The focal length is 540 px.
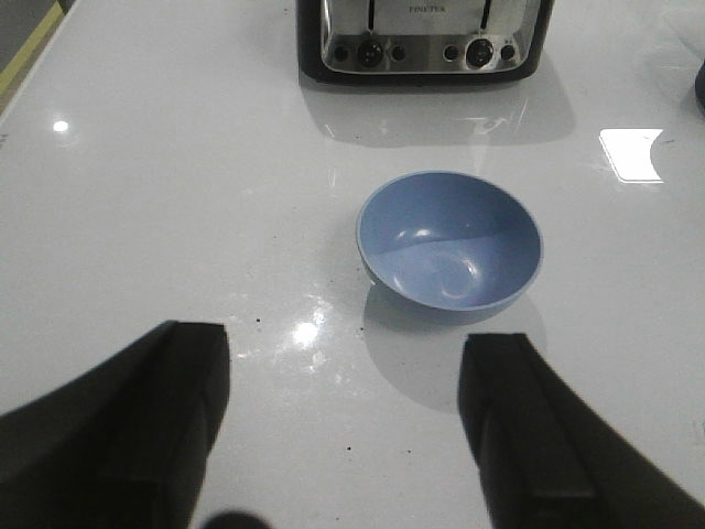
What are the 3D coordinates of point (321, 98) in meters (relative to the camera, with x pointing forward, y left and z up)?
(0.591, 0.035, 0.154)

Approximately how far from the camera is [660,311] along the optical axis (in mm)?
415

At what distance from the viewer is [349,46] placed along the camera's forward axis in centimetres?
56.0

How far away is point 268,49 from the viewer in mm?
655

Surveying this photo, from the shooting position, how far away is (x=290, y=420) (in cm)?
35.6

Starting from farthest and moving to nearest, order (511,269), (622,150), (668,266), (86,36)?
1. (86,36)
2. (622,150)
3. (668,266)
4. (511,269)

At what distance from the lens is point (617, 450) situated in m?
0.078

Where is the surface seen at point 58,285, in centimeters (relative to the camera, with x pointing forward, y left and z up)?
(42.5, 23.0, -3.6)

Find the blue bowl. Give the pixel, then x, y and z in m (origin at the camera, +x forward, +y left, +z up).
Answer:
[449, 241], at (0.452, -0.081, -0.002)

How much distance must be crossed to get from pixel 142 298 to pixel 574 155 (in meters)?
0.416

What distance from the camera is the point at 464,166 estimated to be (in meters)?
0.522

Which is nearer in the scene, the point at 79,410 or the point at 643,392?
the point at 79,410

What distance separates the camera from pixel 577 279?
0.435m

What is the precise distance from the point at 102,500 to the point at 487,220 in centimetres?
39.4

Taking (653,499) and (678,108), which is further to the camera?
(678,108)

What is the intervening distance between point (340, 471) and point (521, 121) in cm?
39.9

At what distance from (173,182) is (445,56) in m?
0.304

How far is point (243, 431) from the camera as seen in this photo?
351 mm
